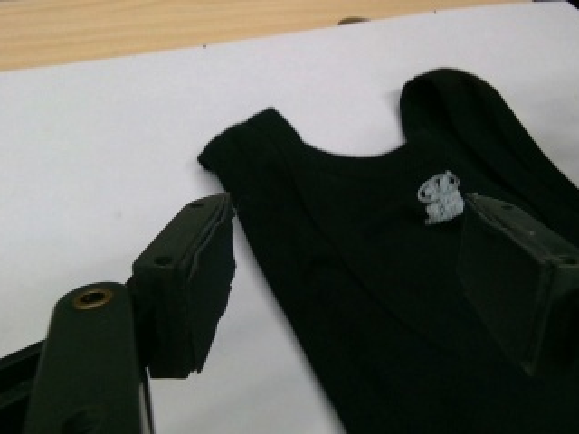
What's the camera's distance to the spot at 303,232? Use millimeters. About 196 millimeters
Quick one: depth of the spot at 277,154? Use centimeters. About 21.3 centimeters
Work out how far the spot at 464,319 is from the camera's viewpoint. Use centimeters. About 18.5 centimeters
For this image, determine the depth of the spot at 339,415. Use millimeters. About 157 millimeters
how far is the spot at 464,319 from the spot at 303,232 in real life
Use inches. About 3.5 inches
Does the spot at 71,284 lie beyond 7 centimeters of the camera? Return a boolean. True
